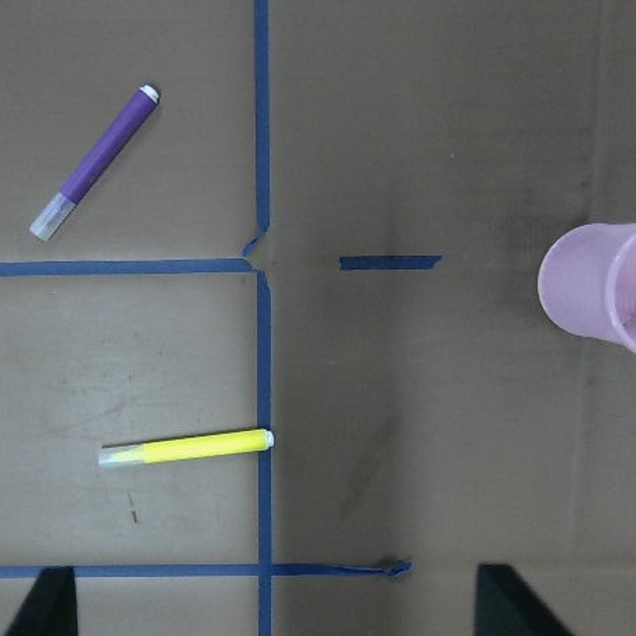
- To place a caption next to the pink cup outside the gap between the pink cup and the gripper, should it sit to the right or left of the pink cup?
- Right.
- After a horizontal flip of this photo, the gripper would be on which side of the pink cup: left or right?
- Right.
